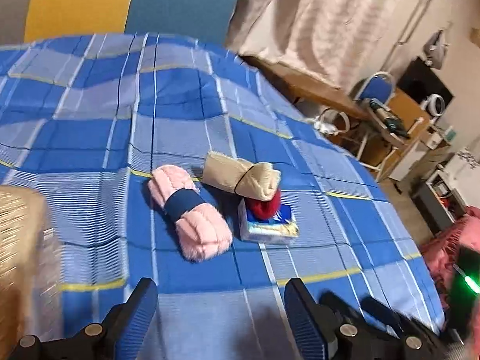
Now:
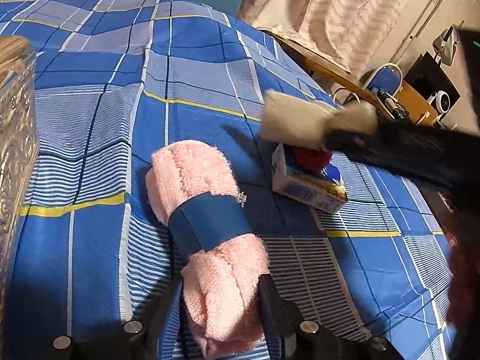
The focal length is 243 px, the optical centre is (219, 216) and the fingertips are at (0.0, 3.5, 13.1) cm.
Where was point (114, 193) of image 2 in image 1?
[118, 278]
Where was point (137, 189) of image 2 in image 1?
[134, 271]
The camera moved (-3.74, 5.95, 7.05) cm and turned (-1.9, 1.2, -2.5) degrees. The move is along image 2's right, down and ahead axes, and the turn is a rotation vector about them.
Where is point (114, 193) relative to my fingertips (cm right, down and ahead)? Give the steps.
Match in image 1: (118, 278)
Lens distortion: too large to triangulate
Estimated depth ≈ 13.0 cm
Right of the camera ≈ -6.1 cm
Down from the camera ≈ -1.3 cm
Offset = (right, down, depth) − fingertips = (-6.1, -1.3, 13.0) − (0.0, 3.5, 13.1) = (-6.1, -4.8, -0.1) cm
If I closed now, would that point be between the fingertips? no
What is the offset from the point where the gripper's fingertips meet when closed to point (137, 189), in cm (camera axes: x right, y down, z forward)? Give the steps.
Match in image 1: (134, 271)
Lens distortion: too large to triangulate
Estimated depth ≈ 14.5 cm
Right of the camera ≈ -5.1 cm
Down from the camera ≈ -1.7 cm
Offset = (right, down, depth) − fingertips = (-5.1, -1.7, 14.5) − (0.0, 3.5, 13.1) = (-5.1, -5.2, 1.4) cm
If I closed now, would that point be between the fingertips? no
